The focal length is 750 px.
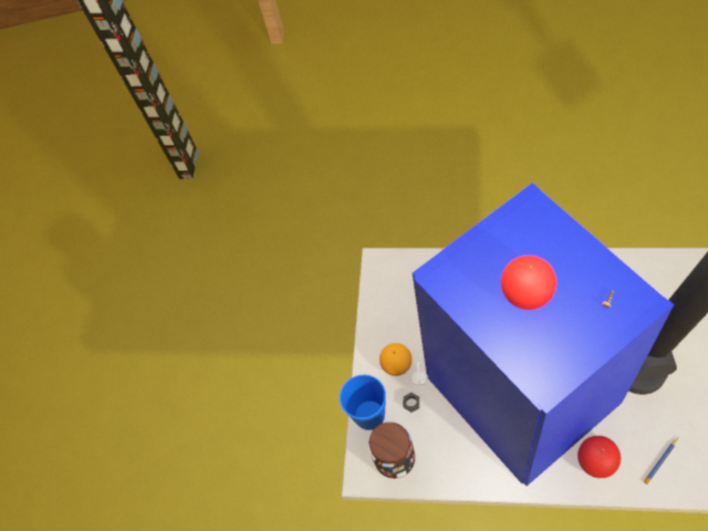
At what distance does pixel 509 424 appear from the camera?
46.10 inches

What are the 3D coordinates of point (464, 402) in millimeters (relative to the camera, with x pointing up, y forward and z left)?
(-246, 1340, -198)

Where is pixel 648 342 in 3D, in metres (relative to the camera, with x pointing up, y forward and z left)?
(-0.118, 1.124, -0.450)

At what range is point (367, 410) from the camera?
1.462 metres

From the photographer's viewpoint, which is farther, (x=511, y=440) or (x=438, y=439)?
(x=438, y=439)

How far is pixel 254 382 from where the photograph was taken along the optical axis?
8.284ft

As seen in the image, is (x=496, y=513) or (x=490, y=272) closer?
(x=490, y=272)

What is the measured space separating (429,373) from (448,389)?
0.062 metres

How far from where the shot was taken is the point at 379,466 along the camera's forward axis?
133.2 centimetres

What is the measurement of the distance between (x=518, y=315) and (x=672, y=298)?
1.002 ft

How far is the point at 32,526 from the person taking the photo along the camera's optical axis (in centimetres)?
238.9

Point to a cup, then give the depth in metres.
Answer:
(364, 401), 1.467 metres

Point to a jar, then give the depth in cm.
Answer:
[392,450], 131.0 cm

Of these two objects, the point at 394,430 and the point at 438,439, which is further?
the point at 438,439

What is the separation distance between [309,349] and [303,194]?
0.647 metres

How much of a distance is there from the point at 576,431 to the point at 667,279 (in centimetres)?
43.5

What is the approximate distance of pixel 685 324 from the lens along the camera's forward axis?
3.901ft

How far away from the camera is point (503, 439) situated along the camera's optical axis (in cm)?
126.3

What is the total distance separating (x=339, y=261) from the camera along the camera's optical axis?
106.81 inches
